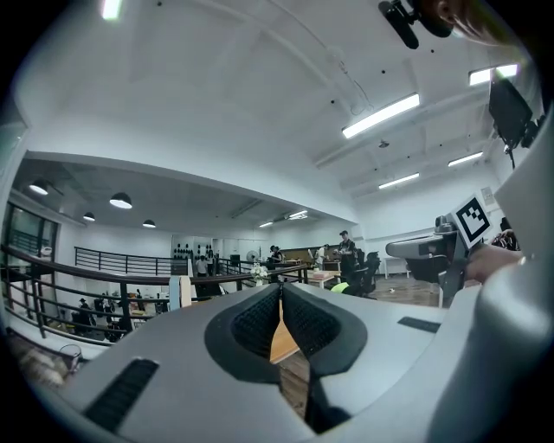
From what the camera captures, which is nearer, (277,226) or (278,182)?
(278,182)

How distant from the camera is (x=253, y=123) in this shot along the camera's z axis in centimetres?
211.0

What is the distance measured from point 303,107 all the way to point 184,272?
715.4 centimetres

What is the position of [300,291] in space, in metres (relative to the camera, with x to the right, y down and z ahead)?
(0.019, 0.056, 0.095)

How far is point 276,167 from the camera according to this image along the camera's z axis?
228.6cm

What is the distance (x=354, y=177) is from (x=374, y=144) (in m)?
1.503

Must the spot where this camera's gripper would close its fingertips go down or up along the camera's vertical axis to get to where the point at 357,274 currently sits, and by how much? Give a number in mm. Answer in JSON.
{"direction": "down", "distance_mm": 484}

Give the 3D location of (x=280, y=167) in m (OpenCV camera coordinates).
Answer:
(0.071, -0.992, 2.372)

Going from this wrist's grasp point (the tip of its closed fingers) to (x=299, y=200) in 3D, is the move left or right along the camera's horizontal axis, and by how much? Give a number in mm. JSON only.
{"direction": "right", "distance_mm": 414}

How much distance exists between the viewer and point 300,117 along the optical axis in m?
2.116

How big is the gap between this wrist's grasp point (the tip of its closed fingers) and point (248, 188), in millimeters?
1796

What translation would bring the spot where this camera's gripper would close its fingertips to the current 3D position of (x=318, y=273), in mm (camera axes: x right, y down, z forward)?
(769, 974, 2208)

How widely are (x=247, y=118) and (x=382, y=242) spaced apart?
5443mm

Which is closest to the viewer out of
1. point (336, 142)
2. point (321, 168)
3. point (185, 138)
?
point (185, 138)

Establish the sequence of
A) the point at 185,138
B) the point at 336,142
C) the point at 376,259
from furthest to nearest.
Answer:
the point at 336,142 → the point at 376,259 → the point at 185,138

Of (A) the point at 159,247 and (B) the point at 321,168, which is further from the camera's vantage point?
(A) the point at 159,247

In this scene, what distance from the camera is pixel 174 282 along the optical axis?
0.599 meters

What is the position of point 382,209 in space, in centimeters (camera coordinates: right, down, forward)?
(377.0, -35.9, 396.0)

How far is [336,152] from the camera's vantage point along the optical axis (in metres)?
2.724

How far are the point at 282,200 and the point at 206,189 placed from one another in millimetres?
3098

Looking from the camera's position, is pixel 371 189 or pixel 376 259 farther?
pixel 371 189

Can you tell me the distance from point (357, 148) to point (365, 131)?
1.357 feet

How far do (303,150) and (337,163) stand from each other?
1.078 metres

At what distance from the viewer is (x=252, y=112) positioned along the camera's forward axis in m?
1.995

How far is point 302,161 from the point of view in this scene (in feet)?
9.485

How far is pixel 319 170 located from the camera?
10.947 ft

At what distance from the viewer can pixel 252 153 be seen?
1.988m
